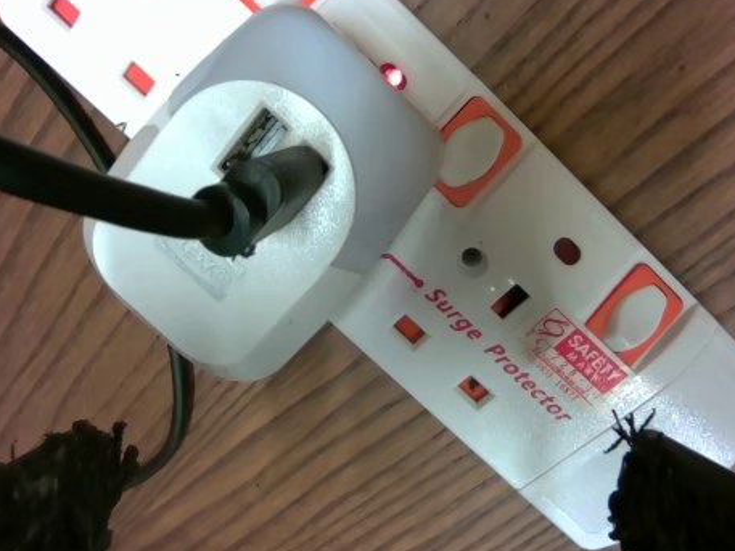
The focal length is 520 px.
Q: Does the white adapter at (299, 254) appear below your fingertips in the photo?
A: No.
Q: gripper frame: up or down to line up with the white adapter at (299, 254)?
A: To aim directly at the white adapter at (299, 254), the end effector must shift, in its own frame, up.
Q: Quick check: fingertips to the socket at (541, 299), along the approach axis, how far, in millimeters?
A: The socket at (541, 299): 34 mm.
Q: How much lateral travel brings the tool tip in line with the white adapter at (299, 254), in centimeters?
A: Roughly 1.3 cm left for the white adapter at (299, 254).
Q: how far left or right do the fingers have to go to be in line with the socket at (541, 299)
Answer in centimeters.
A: Roughly 3.8 cm right for the socket at (541, 299).
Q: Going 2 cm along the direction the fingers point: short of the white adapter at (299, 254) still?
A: no
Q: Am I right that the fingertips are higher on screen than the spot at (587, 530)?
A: Yes.
